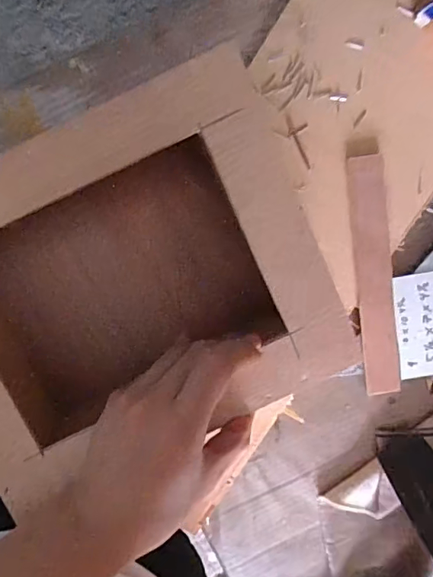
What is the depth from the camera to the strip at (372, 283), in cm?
42.2
